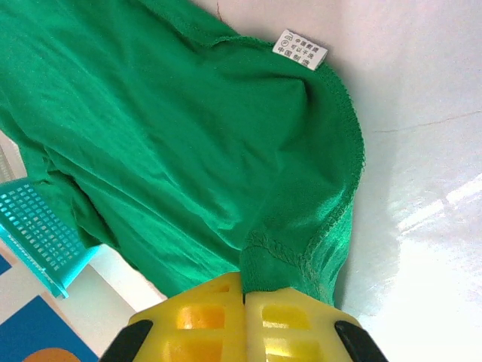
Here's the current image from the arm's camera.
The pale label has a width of 1 cm.
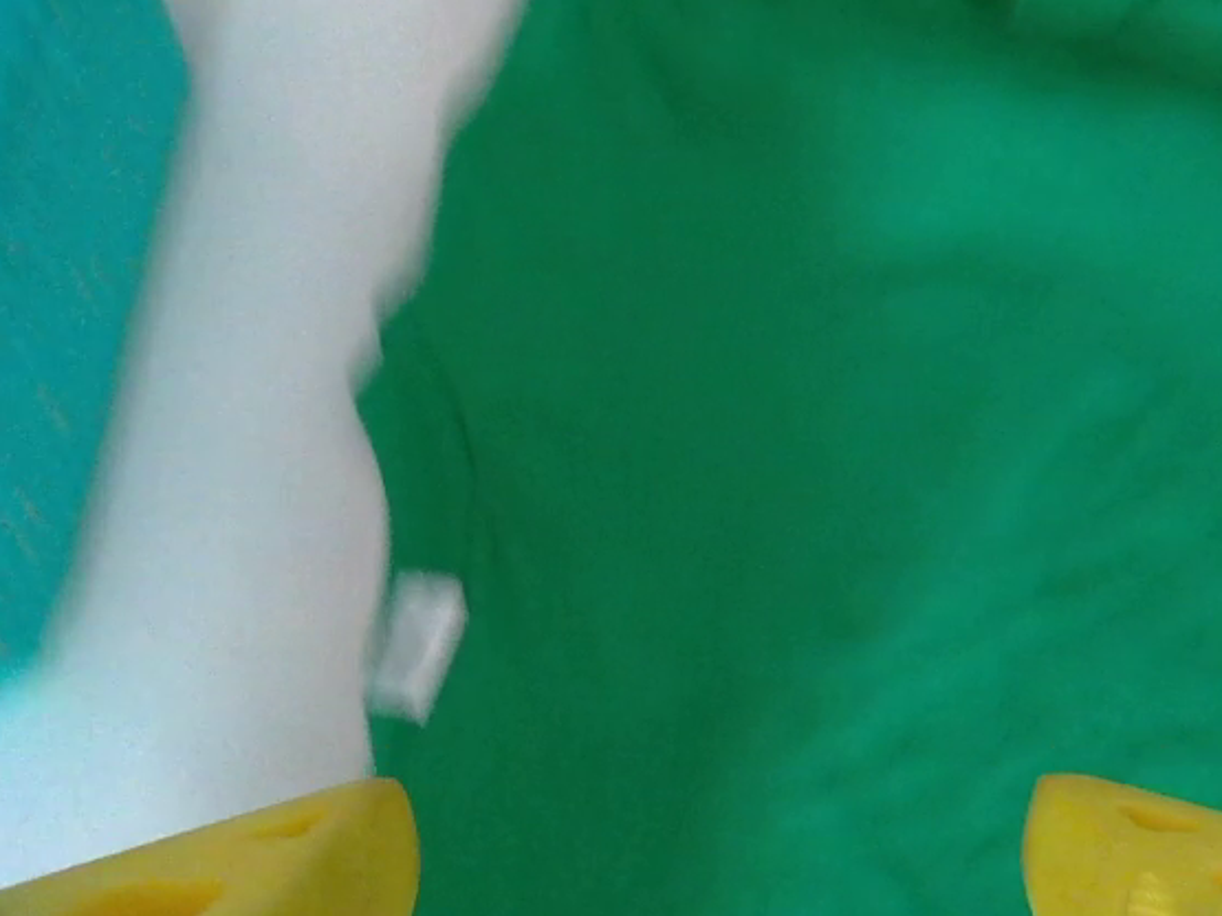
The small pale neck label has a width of 2 cm.
